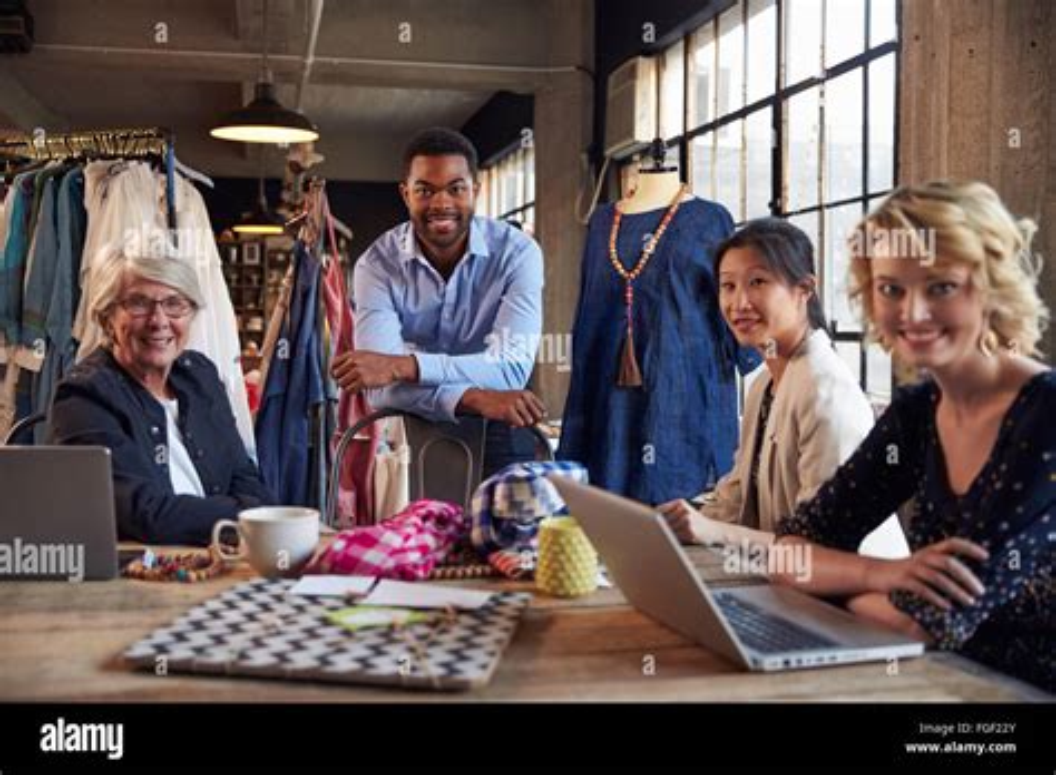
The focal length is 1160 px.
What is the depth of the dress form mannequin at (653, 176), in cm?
336.3
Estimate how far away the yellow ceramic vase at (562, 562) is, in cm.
164.1
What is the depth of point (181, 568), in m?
1.76
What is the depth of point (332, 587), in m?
1.60
